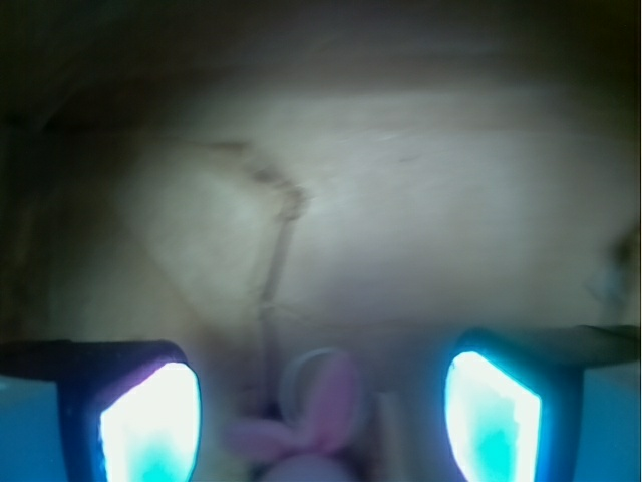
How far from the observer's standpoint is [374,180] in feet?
0.322

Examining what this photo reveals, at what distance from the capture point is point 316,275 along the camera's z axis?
101 mm

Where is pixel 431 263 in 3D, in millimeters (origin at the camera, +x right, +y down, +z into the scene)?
(37, 5, 96)

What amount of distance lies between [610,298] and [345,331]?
78 millimetres

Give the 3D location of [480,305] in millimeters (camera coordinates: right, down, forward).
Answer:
(51, 17, 94)

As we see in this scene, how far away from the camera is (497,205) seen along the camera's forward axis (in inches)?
3.65

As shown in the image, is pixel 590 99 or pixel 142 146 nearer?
pixel 590 99

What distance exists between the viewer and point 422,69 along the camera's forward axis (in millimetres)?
92

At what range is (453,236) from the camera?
0.095 metres

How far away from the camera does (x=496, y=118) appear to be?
0.300 feet

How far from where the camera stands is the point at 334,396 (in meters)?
0.100

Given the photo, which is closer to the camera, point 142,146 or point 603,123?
point 603,123

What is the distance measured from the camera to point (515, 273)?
0.092 m

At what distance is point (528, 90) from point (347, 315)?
0.083 meters

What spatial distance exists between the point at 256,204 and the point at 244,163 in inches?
0.54

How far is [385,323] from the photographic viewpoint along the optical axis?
0.098 meters

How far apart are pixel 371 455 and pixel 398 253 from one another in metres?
0.062

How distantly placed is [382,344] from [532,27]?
0.323ft

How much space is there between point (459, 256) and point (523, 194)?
0.082ft

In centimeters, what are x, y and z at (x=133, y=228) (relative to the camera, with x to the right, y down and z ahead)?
(-5.8, -0.6, 11.1)
